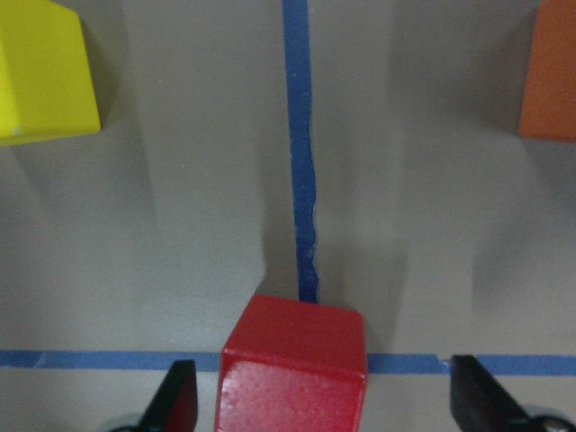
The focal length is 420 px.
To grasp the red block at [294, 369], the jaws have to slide left.
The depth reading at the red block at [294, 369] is 140 mm.
